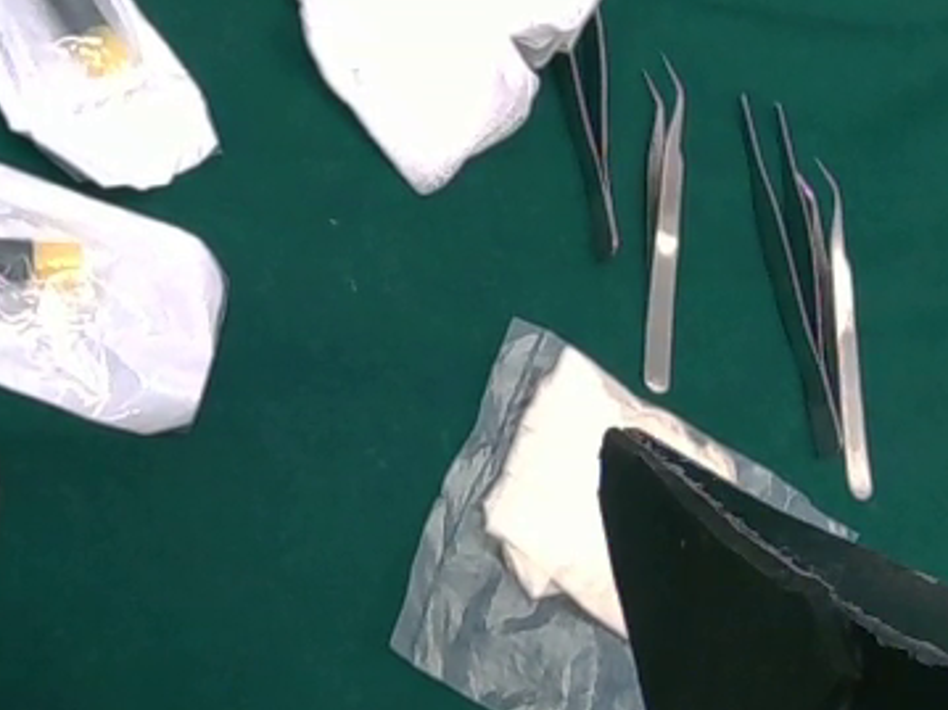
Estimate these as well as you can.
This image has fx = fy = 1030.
[request] can u tell if the thin steel tweezers at <661, 230> is left or right of gripper
A: left B: right
[reply] B
[request] How far does the TCP still need to travel forward to reach the level of the thin steel tweezers at <661, 230>?
A: 101.2cm B: 15.4cm C: 28.9cm D: 54.1cm
[reply] B
